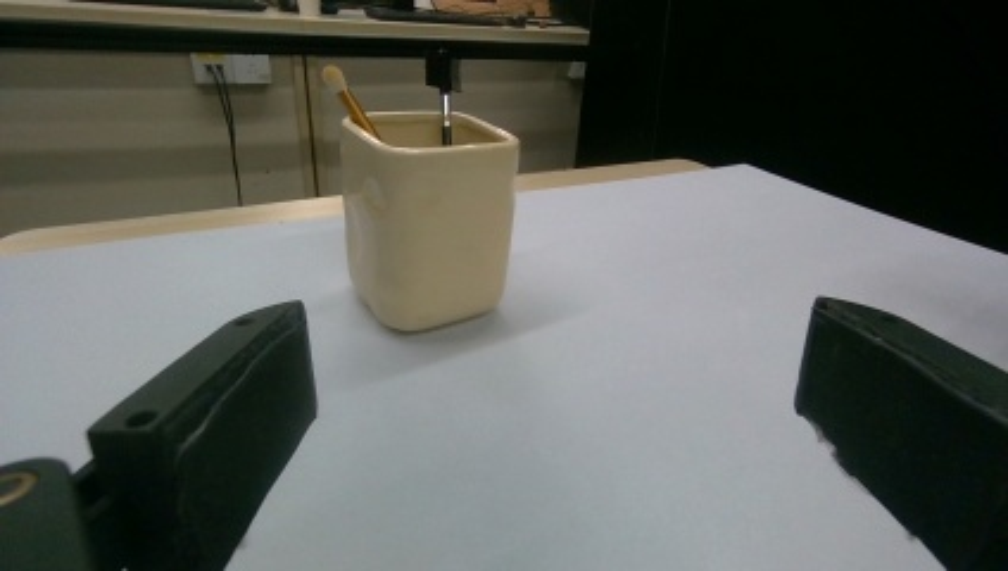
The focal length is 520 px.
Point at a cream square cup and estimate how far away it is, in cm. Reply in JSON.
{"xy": [429, 191], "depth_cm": 25.6}
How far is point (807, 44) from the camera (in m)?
1.135
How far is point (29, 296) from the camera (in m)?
0.305
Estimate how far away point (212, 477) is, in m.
0.062
